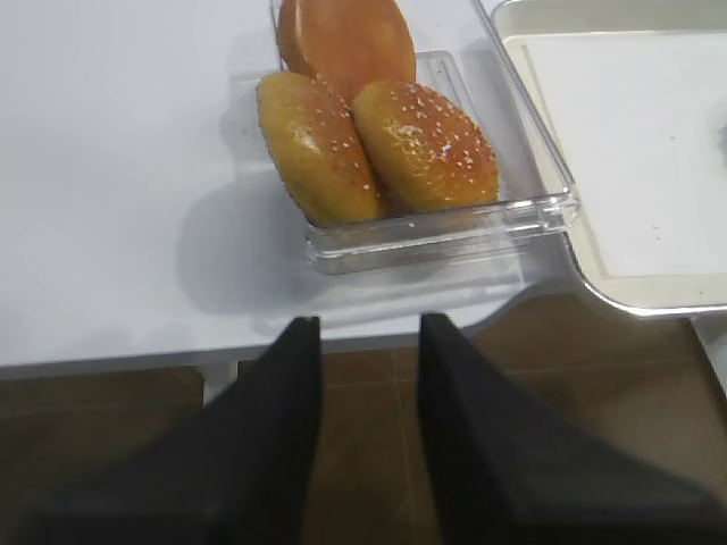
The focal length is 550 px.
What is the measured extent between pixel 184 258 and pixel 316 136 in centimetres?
11.2

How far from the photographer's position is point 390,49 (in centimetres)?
34.6

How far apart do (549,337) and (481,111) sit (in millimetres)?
909

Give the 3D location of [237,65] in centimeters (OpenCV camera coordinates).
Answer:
(-8.9, -12.7, 39.1)

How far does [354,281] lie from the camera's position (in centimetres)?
30.2

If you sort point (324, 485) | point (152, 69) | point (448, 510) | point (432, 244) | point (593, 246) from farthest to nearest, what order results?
point (324, 485) > point (152, 69) > point (593, 246) > point (432, 244) > point (448, 510)

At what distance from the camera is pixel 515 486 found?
6.0 cm

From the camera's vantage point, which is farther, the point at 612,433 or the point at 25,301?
the point at 612,433

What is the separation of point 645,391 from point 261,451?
1.237 metres

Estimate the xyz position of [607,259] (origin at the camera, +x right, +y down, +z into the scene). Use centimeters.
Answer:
(13.7, 0.7, 31.7)

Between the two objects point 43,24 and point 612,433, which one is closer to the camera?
point 43,24

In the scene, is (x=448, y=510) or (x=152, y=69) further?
(x=152, y=69)

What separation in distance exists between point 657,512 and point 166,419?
1.149m

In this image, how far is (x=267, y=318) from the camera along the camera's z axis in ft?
0.951

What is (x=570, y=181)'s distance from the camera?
283 mm

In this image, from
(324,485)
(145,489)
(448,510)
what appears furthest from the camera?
(324,485)

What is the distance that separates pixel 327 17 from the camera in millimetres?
325

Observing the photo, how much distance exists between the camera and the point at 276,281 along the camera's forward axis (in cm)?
30.1

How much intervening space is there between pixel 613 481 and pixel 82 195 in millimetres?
331

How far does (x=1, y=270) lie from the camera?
0.299m

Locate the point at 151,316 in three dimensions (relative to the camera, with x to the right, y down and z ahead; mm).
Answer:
(-110, 36, 289)

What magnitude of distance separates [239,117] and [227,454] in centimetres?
32.2

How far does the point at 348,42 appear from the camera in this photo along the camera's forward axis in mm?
330
